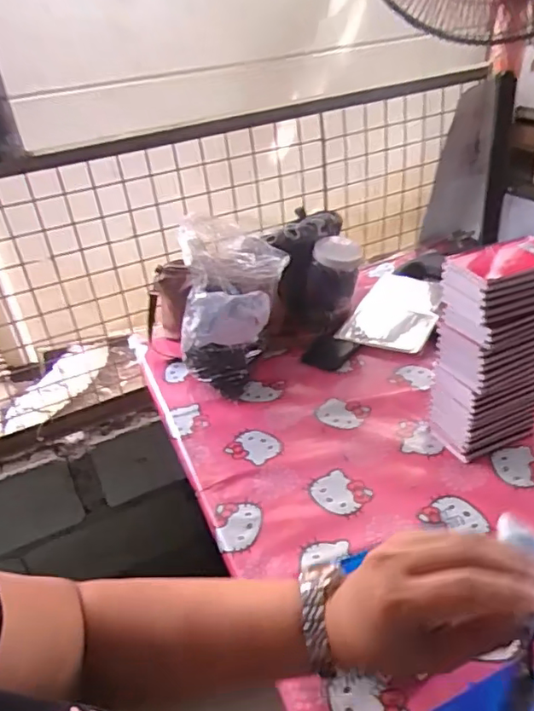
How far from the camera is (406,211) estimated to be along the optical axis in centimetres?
136.6

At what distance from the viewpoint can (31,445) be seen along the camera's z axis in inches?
46.26

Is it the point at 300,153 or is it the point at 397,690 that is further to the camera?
the point at 300,153

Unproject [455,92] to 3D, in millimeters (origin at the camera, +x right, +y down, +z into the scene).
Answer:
(433, -603, 1262)

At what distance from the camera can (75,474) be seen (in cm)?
119.0

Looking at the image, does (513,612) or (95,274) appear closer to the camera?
(513,612)

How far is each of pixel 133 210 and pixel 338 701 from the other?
0.861m

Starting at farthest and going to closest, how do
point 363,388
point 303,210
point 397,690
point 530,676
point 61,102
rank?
1. point 61,102
2. point 303,210
3. point 363,388
4. point 397,690
5. point 530,676

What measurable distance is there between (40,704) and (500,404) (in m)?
0.662

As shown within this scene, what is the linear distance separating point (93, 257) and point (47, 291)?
10.8 cm

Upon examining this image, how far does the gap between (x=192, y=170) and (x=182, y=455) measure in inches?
21.81

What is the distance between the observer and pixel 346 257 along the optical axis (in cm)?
104.8

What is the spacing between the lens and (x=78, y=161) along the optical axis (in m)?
0.960

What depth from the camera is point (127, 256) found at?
1.088m

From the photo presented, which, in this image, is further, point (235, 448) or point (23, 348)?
point (23, 348)

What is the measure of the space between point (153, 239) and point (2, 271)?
0.281 metres

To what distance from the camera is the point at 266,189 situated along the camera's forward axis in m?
1.150

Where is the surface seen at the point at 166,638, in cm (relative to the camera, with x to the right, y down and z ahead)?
(-6.8, 19.2, 37.2)

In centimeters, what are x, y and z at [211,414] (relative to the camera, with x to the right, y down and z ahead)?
(-9.2, 9.9, 92.1)

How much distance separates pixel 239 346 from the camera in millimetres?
929

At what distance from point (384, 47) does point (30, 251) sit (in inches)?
81.27

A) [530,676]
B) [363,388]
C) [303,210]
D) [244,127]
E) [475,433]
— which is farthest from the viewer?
[303,210]

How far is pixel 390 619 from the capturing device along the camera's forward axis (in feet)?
0.946
